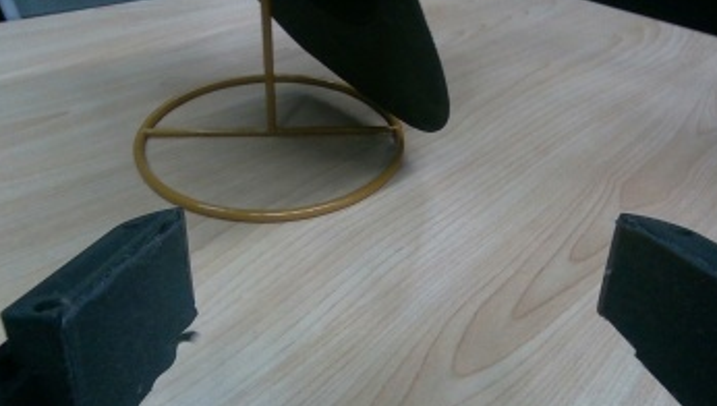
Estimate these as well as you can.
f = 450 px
How far does the camera sit from point (x=560, y=123)?
about 0.314m

Point (x=349, y=56) vs point (x=626, y=396), which is nearer the lens?
point (x=626, y=396)

Distance of point (x=347, y=274) relative to point (x=560, y=123)?
about 0.206m

